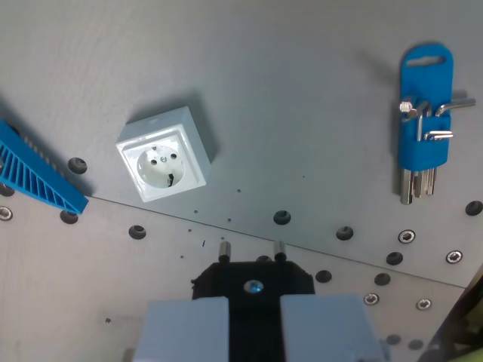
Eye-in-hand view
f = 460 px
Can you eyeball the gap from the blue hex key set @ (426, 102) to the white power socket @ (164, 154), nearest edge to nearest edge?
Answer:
6.6 in
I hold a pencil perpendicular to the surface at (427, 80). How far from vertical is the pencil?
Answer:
8°
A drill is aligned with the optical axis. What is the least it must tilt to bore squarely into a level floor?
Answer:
27°
